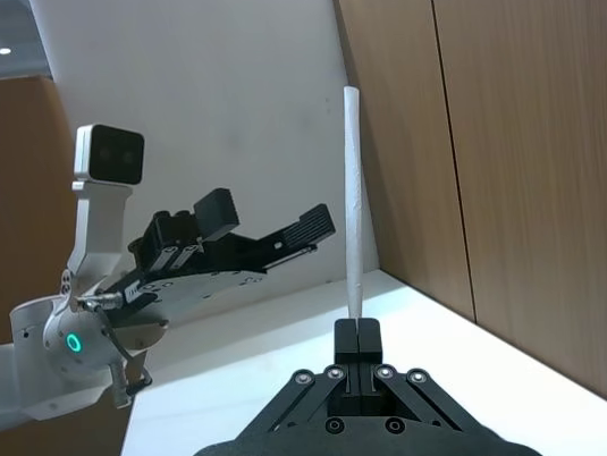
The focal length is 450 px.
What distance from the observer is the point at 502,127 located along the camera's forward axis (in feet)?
1.641

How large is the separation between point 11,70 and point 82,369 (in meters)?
4.590

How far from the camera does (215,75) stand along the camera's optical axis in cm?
84.0

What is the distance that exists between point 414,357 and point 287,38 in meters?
0.625

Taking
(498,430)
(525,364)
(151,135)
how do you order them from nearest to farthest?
(498,430) → (525,364) → (151,135)

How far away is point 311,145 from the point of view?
0.907 m

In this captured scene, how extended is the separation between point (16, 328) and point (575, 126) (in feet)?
1.678

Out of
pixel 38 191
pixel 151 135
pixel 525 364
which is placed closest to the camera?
pixel 525 364

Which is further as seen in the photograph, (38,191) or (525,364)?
(38,191)

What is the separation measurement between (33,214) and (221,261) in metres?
0.641

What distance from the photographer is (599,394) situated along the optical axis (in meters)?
0.455

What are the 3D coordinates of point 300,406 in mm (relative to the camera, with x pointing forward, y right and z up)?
(121, -1, -49)

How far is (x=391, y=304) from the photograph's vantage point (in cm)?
79.6

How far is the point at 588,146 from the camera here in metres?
0.392

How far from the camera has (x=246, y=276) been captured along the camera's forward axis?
27.6 cm

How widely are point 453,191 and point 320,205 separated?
42.7 cm

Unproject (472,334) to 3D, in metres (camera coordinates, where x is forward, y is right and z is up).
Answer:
(0.638, 0.247, -0.155)

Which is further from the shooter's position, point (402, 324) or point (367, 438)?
point (402, 324)

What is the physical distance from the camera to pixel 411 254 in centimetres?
82.7

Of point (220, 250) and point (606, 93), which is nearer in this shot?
point (220, 250)

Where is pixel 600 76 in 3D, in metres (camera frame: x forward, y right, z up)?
(0.362, 0.252, 0.129)

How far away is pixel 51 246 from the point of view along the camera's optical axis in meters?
0.772

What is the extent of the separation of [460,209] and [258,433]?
0.577 m
